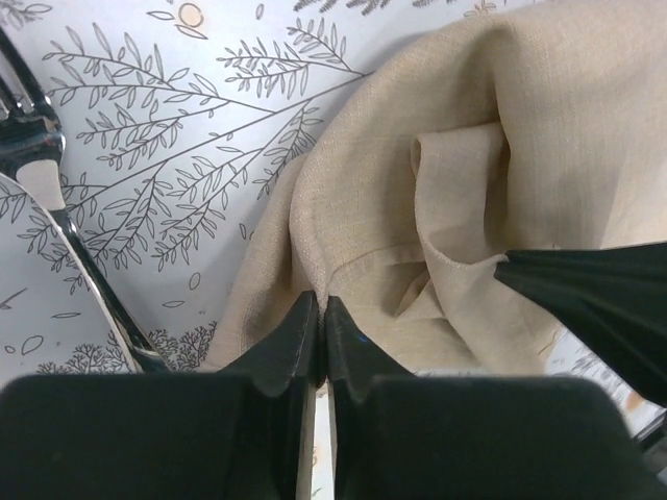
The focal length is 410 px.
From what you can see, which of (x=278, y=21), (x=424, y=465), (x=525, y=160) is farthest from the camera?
(x=525, y=160)

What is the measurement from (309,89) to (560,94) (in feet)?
0.33

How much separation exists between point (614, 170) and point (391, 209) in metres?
0.10

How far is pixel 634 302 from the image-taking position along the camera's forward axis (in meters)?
0.13

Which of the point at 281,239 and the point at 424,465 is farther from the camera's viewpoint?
the point at 281,239

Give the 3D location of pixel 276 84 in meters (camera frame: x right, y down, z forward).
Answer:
(-0.019, -0.065, 0.156)

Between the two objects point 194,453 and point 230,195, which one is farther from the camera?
point 230,195

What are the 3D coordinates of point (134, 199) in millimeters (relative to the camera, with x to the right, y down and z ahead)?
(-68, -19, 145)

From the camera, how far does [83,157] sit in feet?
0.44

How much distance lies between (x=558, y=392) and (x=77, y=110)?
149 millimetres

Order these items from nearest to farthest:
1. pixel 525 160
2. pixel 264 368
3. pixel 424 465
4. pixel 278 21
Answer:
pixel 424 465 < pixel 264 368 < pixel 278 21 < pixel 525 160

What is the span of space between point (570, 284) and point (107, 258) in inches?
6.69

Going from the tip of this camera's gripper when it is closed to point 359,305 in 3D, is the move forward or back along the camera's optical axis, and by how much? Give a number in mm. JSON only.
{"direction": "forward", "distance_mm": 47}

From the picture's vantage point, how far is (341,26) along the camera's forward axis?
16.0cm

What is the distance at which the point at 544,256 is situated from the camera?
0.17m

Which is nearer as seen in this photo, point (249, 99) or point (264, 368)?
point (264, 368)

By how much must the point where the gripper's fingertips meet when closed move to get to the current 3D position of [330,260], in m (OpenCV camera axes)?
(0.004, -0.015, 0.018)

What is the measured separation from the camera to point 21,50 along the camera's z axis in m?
0.12

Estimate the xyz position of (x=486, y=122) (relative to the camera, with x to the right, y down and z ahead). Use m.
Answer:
(0.074, -0.061, 0.188)

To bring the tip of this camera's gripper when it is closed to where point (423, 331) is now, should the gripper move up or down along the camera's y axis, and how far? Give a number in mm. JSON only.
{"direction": "down", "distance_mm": 25}

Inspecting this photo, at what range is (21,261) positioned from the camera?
13.5 cm

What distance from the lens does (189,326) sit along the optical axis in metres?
0.17

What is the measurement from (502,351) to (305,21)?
19.3 centimetres

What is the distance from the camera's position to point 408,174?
0.607 ft

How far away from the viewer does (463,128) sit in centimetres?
18.2

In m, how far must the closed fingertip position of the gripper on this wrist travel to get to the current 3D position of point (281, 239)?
0.03

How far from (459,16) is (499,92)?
46 millimetres
